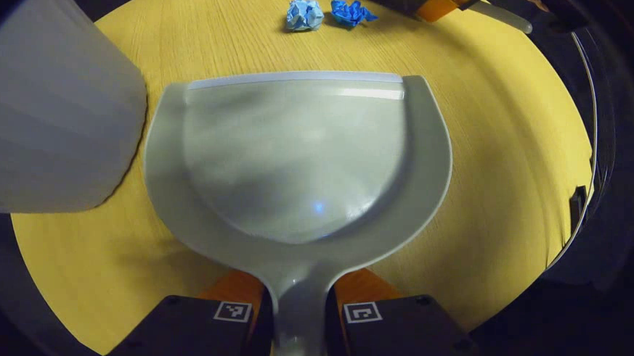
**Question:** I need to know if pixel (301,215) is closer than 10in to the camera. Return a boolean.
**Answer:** true

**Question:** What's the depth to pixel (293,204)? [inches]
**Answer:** I'd say 5.9in.

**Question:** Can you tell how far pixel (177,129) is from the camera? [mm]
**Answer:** About 142mm from the camera.

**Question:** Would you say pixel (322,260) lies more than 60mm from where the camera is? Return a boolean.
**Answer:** true

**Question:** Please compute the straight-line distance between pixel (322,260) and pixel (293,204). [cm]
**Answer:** Approximately 4.9cm.

